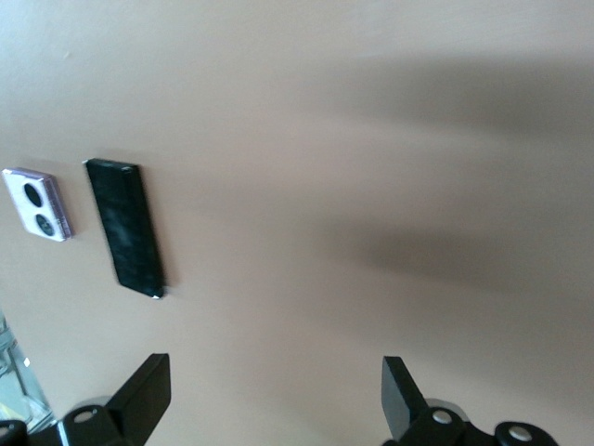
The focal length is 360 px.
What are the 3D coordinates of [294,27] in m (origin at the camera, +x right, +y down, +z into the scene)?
(-0.003, -0.128, 0.230)

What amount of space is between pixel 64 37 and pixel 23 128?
0.149 meters

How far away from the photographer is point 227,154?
0.299 m

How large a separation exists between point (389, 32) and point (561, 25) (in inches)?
3.33

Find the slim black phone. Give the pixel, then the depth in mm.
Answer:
[124,226], 388 mm

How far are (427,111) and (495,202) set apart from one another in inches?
2.82

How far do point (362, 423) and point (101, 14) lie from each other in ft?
1.490

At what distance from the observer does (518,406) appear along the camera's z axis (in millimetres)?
287

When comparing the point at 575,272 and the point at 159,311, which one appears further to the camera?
the point at 159,311

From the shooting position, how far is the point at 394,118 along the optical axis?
22.9 cm

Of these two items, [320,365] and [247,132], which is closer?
[247,132]

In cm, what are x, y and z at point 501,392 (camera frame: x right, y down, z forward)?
(16.3, 13.4, 28.8)

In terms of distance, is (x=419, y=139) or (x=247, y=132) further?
(x=247, y=132)

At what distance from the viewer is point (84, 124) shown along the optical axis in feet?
1.177

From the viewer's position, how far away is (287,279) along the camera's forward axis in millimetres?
334

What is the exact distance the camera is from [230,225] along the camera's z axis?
33.4 cm

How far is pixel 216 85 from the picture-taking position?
27.4 cm

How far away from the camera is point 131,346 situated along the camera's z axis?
0.535 metres
